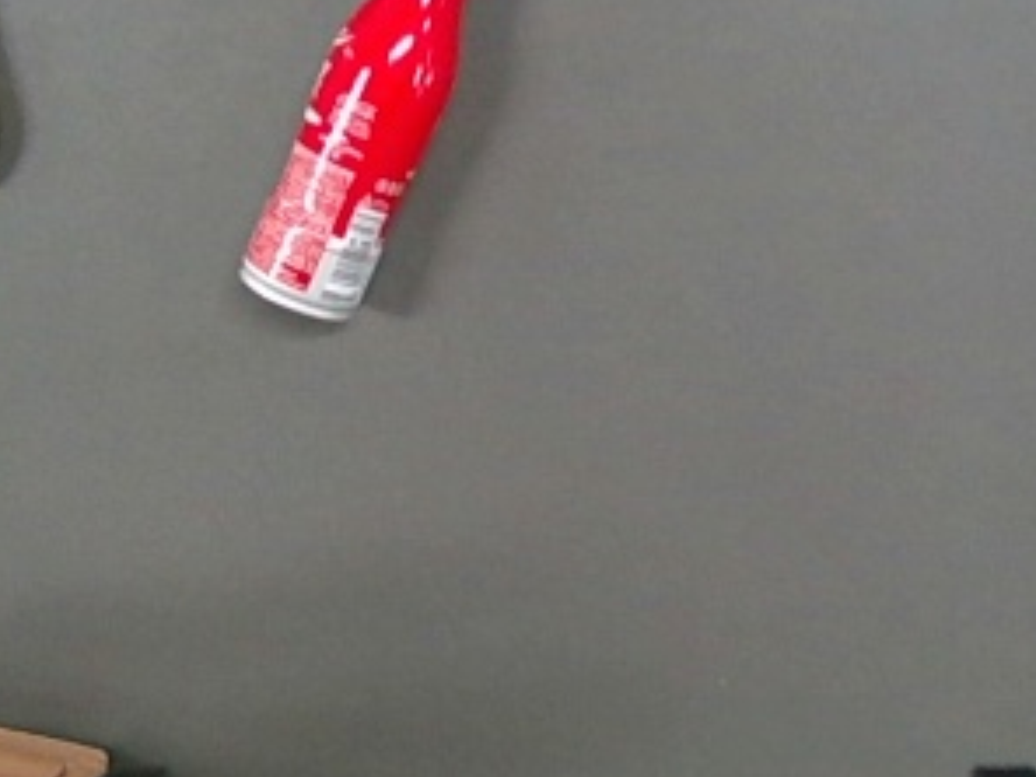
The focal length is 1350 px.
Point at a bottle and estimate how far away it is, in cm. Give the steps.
Location: (390, 75)
Endpoints: (319, 74), (435, 123)
Span in pixels = sqrt((435 - 319)^2 + (123 - 74)^2) = 126 px
Actual span ≈ 5.0 cm
Distance from the camera = focal length * actual span / span in pixels = 1350 * 5.0 / 126 = 53.6 cm
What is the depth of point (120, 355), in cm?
62.2
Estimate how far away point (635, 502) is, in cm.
63.2
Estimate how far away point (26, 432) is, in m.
0.63
